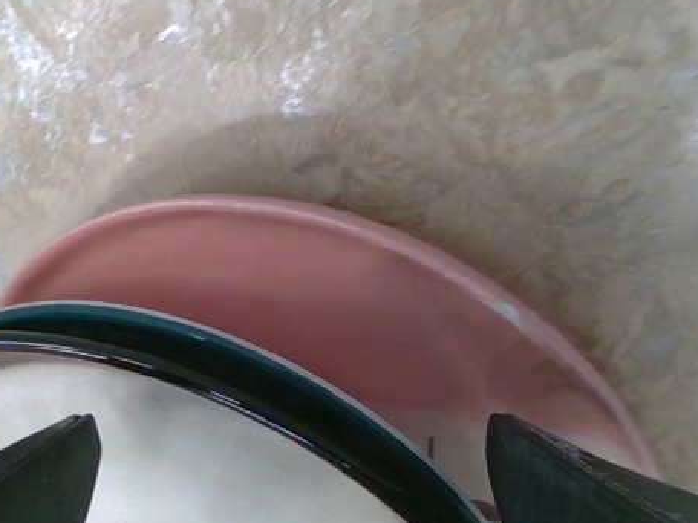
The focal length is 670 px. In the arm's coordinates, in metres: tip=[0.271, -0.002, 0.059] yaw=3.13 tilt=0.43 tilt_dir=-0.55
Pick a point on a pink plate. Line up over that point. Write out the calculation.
Pink plate: at (297, 276)
Spot straight below the gripper: (316, 372)
Gap right in the image ≈ -0.007 m
Gap up in the image ≈ 0.023 m
Image right, in the arm's axes = (cos(yaw), sin(yaw)) = (cos(3.13), sin(3.13)) = (-1.000, 0.012)
Image up, in the arm's axes = (-sin(yaw), cos(yaw)) = (-0.012, -1.000)
Move = gap right × image right + gap up × image up = -0.007 × (-1.000, 0.012) + 0.023 × (-0.012, -1.000) = (0.007, -0.023) m
Target = tip + move = (0.271, -0.002) + (0.007, -0.023) = (0.278, -0.025) m
Distance to move = √(0.007² + (-0.023)²) = 0.024 m
Lined up already (within 0.02 m)? 0.024 ≥ 0.02, so no
